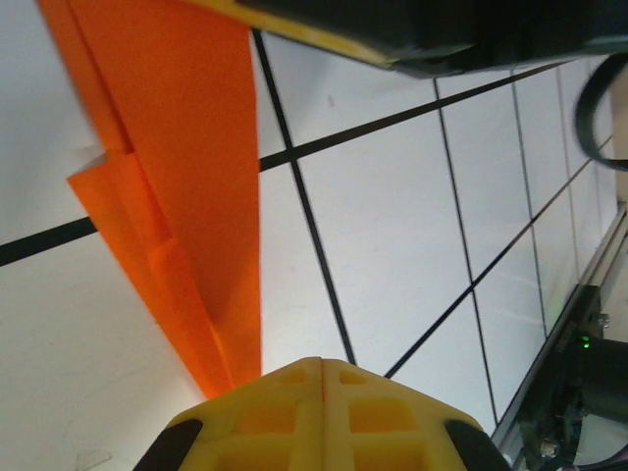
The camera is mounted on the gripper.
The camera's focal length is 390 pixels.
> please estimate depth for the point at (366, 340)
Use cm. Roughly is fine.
15 cm
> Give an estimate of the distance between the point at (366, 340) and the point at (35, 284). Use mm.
113 mm
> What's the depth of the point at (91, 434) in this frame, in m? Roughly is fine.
0.09 m
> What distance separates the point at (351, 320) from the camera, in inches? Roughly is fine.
6 in
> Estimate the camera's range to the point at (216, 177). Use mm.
106 mm
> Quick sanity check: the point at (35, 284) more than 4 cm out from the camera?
Yes
